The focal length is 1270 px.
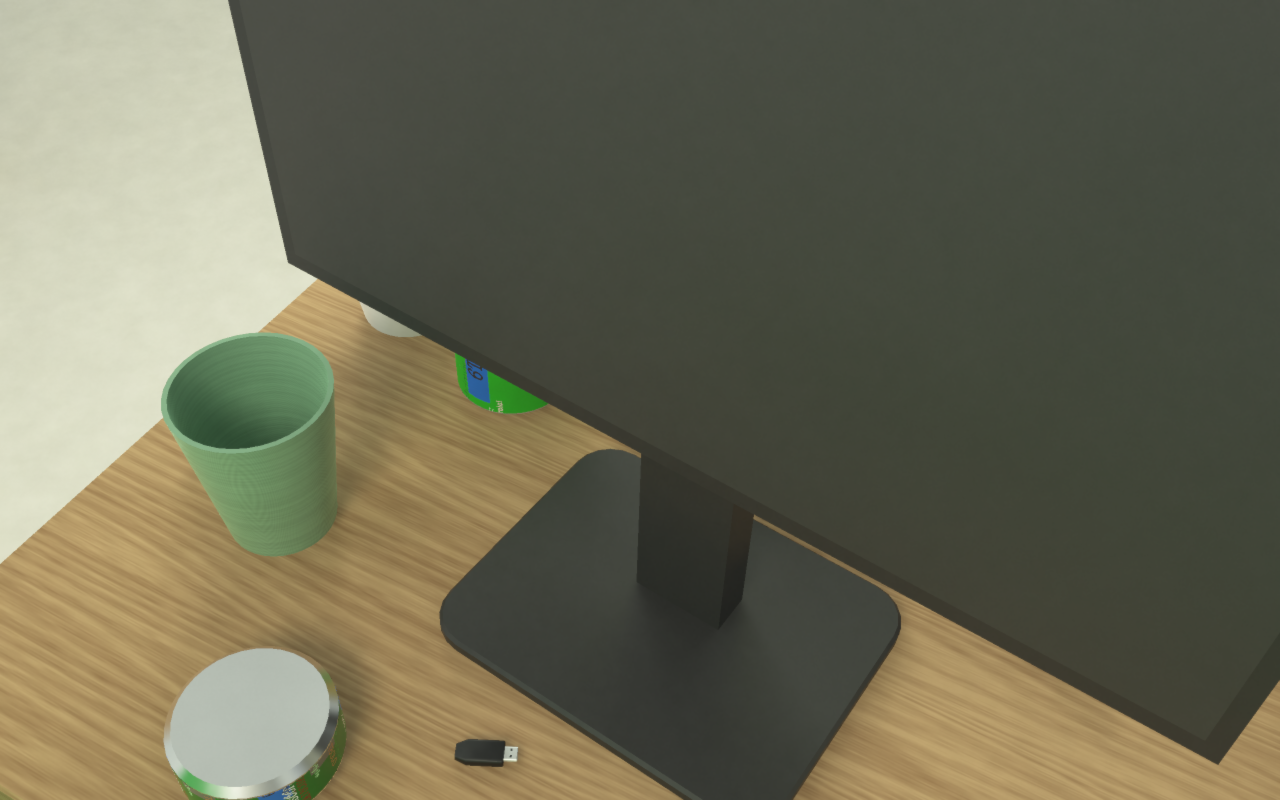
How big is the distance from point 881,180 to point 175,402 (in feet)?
1.402

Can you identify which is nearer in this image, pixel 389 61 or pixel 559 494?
pixel 389 61

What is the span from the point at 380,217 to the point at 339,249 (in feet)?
0.171

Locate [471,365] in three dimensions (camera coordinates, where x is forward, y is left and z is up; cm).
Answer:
(79.7, 10.5, 2.2)

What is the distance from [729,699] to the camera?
0.672 metres

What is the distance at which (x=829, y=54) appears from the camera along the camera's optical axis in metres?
0.422

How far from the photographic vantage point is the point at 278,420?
0.754 m

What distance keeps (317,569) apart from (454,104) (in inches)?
12.24

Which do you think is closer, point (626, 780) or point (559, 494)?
point (626, 780)

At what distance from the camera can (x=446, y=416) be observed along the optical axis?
2.695 feet

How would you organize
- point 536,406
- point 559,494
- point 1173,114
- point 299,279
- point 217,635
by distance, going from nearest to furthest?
point 1173,114
point 217,635
point 559,494
point 536,406
point 299,279

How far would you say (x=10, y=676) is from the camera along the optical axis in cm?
68.3

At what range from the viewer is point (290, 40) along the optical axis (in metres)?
0.591

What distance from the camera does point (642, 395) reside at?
1.955 feet

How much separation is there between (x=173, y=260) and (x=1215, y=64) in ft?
7.036

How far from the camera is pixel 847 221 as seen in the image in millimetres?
460

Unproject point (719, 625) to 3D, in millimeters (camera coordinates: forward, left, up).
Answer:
(700, -44, -124)
